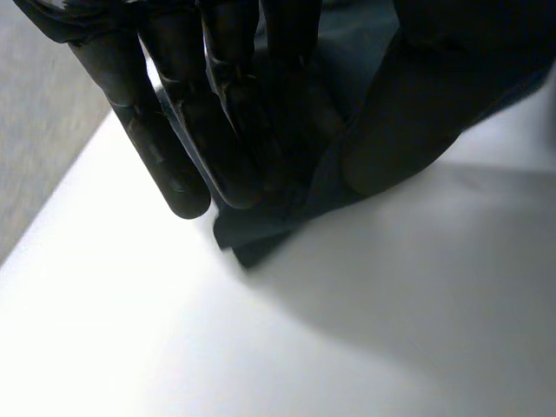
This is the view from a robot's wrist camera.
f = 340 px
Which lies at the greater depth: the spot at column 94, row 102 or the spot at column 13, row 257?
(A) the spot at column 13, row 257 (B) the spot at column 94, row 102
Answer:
(B)
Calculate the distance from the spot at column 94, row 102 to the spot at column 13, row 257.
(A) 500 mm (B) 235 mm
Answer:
(B)
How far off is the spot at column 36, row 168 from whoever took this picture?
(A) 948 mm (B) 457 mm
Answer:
(B)
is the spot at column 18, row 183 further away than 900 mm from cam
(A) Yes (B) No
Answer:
(B)
